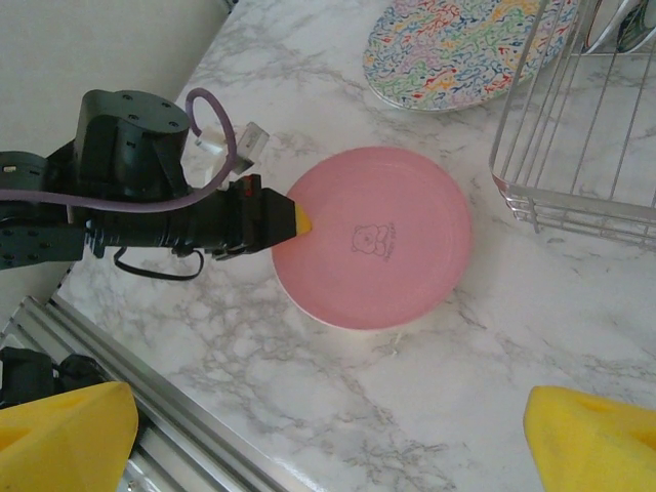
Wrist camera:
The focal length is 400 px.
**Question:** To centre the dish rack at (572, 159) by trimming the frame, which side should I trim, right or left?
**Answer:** Left

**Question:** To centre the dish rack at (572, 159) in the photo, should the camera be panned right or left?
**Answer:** Right

